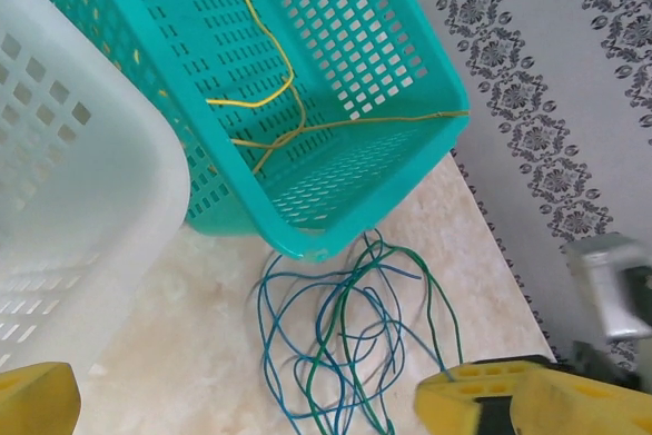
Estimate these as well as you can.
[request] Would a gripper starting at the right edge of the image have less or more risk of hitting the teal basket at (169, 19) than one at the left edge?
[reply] less
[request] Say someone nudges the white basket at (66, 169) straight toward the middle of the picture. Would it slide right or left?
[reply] right
